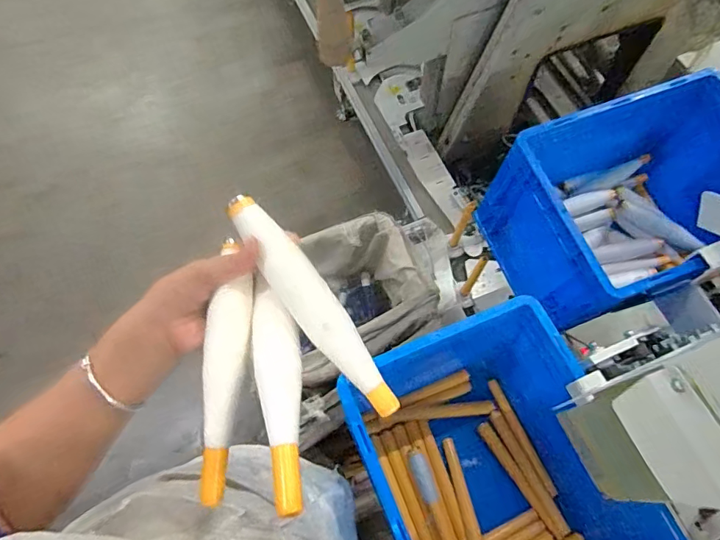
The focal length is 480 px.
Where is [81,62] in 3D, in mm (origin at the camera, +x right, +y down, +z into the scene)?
(-1116, -830, 1948)

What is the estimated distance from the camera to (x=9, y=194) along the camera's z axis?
5.573 ft

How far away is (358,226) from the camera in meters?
1.221

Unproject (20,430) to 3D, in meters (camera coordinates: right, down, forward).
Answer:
(-0.257, 0.121, 0.369)

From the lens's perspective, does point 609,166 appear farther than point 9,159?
No

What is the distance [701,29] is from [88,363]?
1611 mm

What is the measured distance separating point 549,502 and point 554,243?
41.0cm

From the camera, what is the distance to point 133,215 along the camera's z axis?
1.674m

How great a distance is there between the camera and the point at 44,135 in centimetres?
181.5

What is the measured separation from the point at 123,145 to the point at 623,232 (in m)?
1.682

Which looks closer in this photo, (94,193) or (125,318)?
(125,318)

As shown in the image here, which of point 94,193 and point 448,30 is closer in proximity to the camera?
point 448,30

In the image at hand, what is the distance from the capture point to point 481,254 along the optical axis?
129.2cm

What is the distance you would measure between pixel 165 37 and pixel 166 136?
49.3 cm

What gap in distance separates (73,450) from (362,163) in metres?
1.371

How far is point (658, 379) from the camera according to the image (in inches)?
11.76

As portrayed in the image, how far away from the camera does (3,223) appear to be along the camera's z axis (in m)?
1.640

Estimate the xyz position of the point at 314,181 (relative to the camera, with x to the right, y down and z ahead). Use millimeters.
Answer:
(-155, -303, 1658)

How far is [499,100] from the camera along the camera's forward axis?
4.369 ft

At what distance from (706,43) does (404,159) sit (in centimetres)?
87.2

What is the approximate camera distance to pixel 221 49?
76.72 inches

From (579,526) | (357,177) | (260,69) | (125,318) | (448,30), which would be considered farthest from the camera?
(260,69)

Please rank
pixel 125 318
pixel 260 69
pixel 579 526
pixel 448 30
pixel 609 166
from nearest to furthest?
pixel 125 318, pixel 579 526, pixel 609 166, pixel 448 30, pixel 260 69
